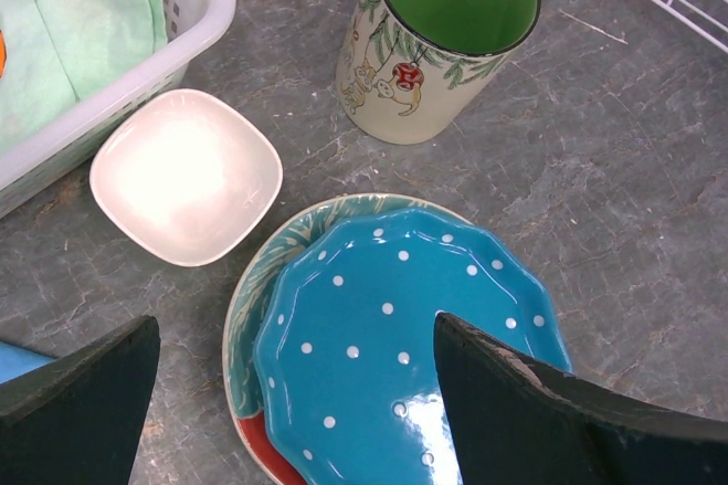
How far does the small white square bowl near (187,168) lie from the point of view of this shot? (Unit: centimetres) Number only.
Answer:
31.4
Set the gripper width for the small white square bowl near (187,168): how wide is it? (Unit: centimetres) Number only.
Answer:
10.3
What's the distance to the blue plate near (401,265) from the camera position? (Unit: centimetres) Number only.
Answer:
31.9
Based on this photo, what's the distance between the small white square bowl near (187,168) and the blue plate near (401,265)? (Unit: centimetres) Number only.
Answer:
15.6
